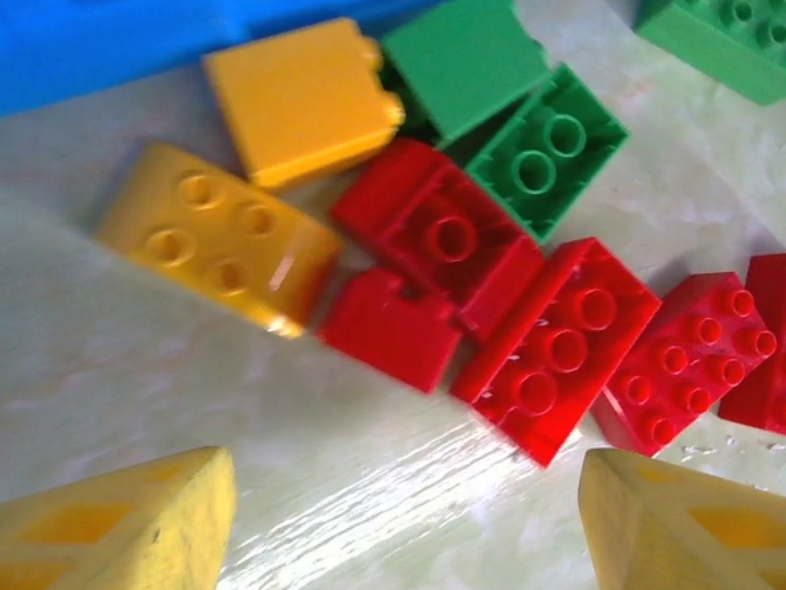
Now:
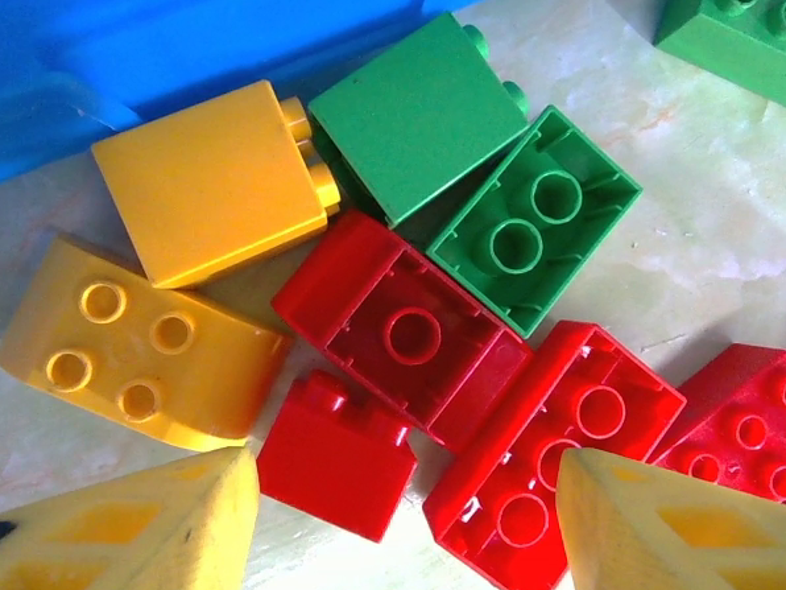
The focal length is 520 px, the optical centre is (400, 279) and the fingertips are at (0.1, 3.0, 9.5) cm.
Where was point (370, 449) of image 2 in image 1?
[422, 321]
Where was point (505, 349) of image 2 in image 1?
[525, 253]
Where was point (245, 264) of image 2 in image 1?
[319, 173]
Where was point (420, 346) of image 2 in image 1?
[458, 247]
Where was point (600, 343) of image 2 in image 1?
[598, 253]
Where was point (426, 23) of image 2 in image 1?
out of view
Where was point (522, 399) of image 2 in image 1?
[537, 296]
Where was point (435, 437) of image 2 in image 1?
[470, 319]
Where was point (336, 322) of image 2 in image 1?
[393, 222]
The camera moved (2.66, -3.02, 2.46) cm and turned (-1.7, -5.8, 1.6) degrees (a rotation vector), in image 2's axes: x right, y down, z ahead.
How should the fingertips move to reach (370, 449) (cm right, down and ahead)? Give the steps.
In image 1: (422, 321)
Lens distortion: small
Corrected for the turn = (422, 321) rotated by (1.7, 5.8, -1.6) degrees = (476, 304)
Shift in y = 304 - 449 = -145 px
Pixels from centre = 304 - 279 = 25 px
Depth = (focal length · move down - pixels from centre · move ahead) / shift = (520 · (-3.02) - 25 · 2.46) / (-145) = (-1570.4 - 61.5) / (-145) = -1631.9 / (-145) = 11.3 cm
Right of the camera = (x - centre x) · depth / focal length = (370 - 400) · 11.3 / 520 = -0.7 cm
Down from the camera = (y - centre y) · depth / focal length = (449 - 279) · 11.3 / 520 = 3.7 cm
From the fingertips = (right, down, depth) - fingertips = (-0.7, 3.7, 11.3) - (0.1, 3.0, 9.5) = (-0.8, 0.7, 1.8) cm
Between the fingers? maybe
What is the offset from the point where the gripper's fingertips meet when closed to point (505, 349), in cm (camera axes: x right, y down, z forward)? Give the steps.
In image 1: (525, 253)
Lens distortion: small
Corrected for the turn = (525, 253) rotated by (1.7, 5.8, -1.6) degrees = (582, 232)
Shift in y = 232 - 349 = -117 px
Pixels from centre = 232 - 279 = -47 px
Depth = (focal length · move down - pixels from centre · move ahead) / shift = (520 · (-3.02) - (-47) · 2.46) / (-117) = (-1570.4 - (-115.62)) / (-117) = -1454.78 / (-117) = 12.4 cm
Right of the camera = (x - centre x) · depth / focal length = (505 - 400) · 12.4 / 520 = 2.5 cm
Down from the camera = (y - centre y) · depth / focal length = (349 - 279) · 12.4 / 520 = 1.7 cm
From the fingertips = (right, down, depth) - fingertips = (2.5, 1.7, 12.4) - (0.1, 3.0, 9.5) = (2.4, -1.3, 2.9) cm
Between the fingers? no
